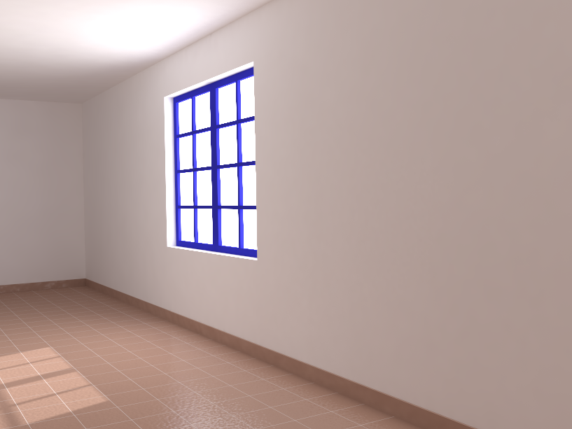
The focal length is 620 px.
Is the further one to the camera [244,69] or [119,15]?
[244,69]

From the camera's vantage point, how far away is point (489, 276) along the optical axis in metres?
2.77

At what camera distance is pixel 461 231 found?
2891 mm

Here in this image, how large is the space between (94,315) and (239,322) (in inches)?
85.5

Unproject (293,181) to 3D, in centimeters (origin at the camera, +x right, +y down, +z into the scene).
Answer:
(5, -21, 405)

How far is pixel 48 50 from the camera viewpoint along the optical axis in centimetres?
539

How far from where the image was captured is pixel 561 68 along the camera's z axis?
96.5 inches

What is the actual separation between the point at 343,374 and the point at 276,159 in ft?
4.85

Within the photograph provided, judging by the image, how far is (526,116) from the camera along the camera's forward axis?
8.49 ft

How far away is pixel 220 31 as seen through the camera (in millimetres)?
4846

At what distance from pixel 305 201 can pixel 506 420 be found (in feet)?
5.77

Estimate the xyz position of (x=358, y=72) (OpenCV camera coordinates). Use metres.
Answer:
(0.40, -0.79, 3.47)

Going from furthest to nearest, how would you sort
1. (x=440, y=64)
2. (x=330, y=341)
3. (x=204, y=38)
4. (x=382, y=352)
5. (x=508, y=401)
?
(x=204, y=38) → (x=330, y=341) → (x=382, y=352) → (x=440, y=64) → (x=508, y=401)

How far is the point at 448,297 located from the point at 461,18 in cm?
129

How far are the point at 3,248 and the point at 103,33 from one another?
4.14 meters

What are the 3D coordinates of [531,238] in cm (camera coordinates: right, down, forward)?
(100, 10, 259)

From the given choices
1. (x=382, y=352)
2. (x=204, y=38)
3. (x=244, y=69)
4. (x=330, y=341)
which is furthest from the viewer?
(x=204, y=38)

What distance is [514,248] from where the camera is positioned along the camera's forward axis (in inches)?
105

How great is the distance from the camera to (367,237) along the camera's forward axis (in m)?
3.45

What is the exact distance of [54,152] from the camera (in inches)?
323

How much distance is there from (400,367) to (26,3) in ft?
10.9

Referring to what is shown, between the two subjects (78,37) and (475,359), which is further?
(78,37)

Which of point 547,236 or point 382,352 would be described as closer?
point 547,236
